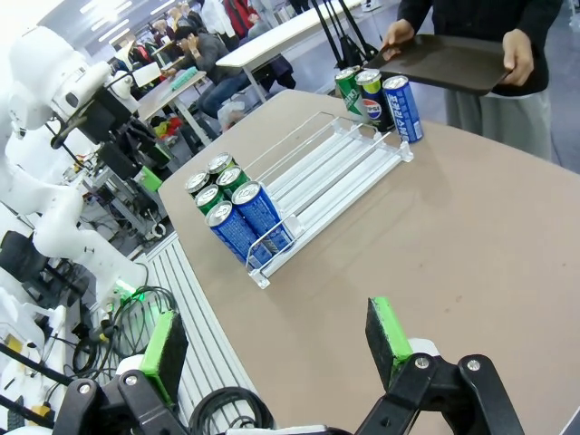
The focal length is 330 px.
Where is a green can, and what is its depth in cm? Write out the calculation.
Location: (208, 198)
Endpoints: (197, 207), (219, 190)
Span in pixels = √((219 - 197)² + (207 - 190)²) = 28 px
Physical span ≈ 4.8 cm
Distance from the camera = focal length × physical span / span in pixels = 330 × 4.8 / 28 = 56.6 cm
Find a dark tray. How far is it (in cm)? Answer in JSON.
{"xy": [458, 63], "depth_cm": 61.8}
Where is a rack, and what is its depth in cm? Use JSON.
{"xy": [313, 181], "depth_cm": 68.1}
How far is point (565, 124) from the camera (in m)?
1.43
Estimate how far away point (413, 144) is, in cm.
62.7
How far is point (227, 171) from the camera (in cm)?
58.7
